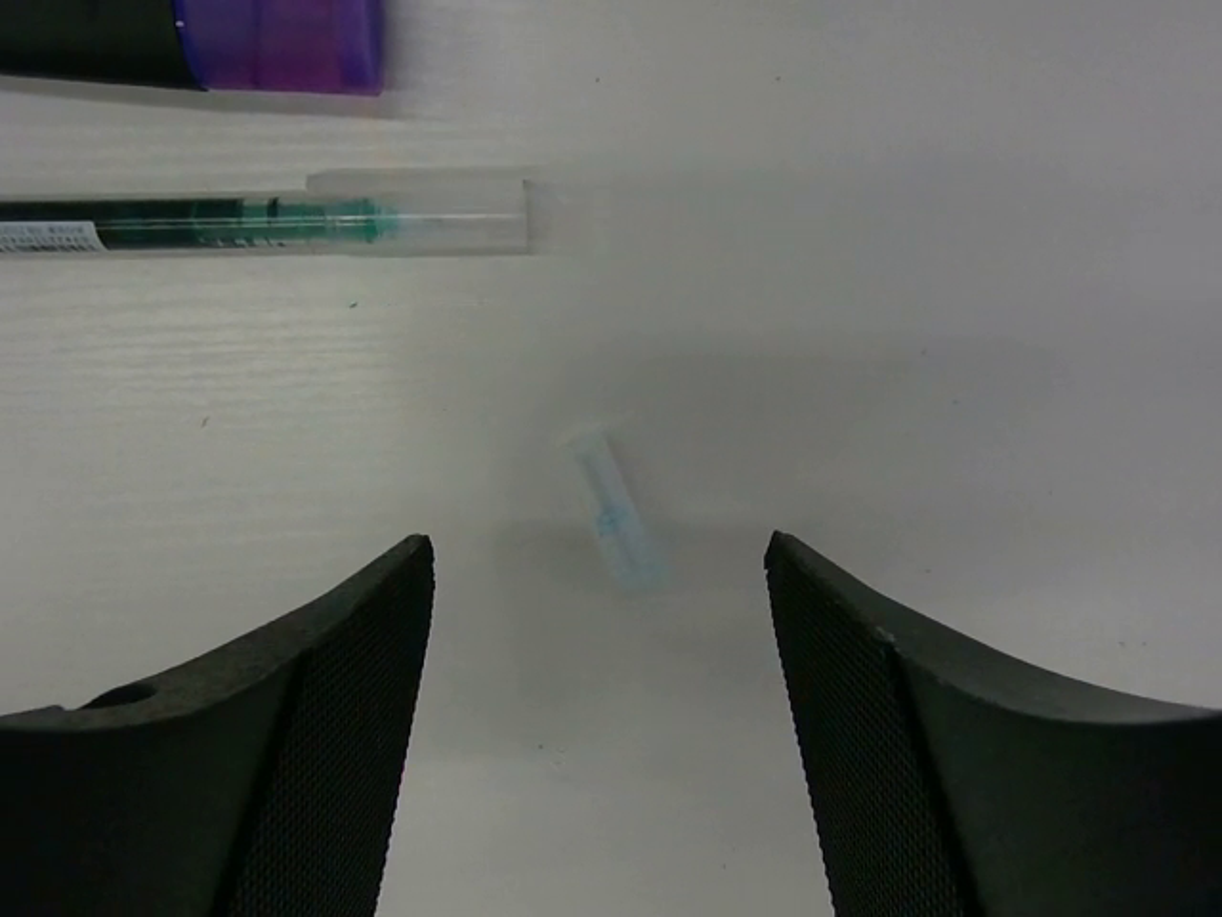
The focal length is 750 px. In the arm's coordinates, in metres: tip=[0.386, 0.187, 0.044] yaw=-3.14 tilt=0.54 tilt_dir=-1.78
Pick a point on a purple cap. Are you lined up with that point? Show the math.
Purple cap: at (273, 46)
Going straight down, the gripper lands at: (580, 498)
Error right in the image ≈ -0.054 m
Error up in the image ≈ 0.095 m
Image right, in the arm's axes = (cos(yaw), sin(yaw)) = (cos(-3.14), sin(-3.14)) = (-1.000, -0.002)
Image up, in the arm's axes = (-sin(yaw), cos(yaw)) = (0.002, -1.000)
Move = error right · image right + error up · image up = -0.054 · (-1.000, -0.002) + 0.095 · (0.002, -1.000) = (0.054, -0.095) m
New position = tip + move = (0.386, 0.187) + (0.054, -0.095) = (0.440, 0.092) m
Distance to move = √(0.054² + (-0.095)²) = 0.109 m
Lined up (within 0.02 m)? 0.109 ≥ 0.02, so no
